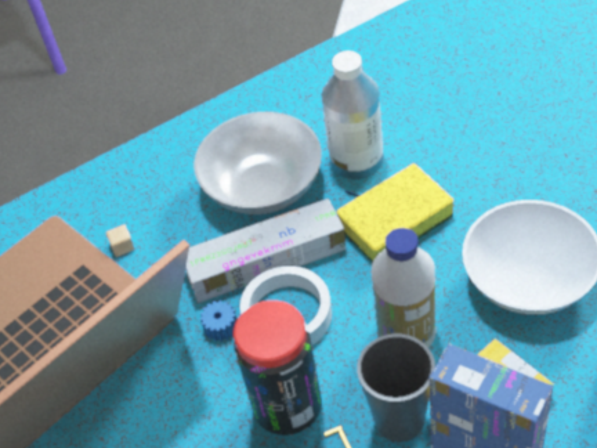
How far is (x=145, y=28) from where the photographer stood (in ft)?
9.30

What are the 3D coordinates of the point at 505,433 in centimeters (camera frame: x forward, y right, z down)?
(84.8, 16.7, 16.9)

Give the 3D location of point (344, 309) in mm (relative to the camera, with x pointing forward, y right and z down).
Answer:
(1120, 49, 90)

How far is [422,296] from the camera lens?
3.283 ft

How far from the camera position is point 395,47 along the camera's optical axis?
136.3 cm

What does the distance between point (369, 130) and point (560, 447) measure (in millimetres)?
401

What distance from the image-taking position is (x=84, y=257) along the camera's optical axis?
1.19 meters

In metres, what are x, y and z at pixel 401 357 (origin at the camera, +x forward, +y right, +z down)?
(0.994, 0.097, 0.126)

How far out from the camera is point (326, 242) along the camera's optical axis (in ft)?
3.76

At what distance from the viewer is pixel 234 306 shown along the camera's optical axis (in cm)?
113.8

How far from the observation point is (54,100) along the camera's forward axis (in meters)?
2.70

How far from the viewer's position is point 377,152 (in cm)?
121.4

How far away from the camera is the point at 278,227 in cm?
115.0

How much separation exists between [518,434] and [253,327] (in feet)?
0.83
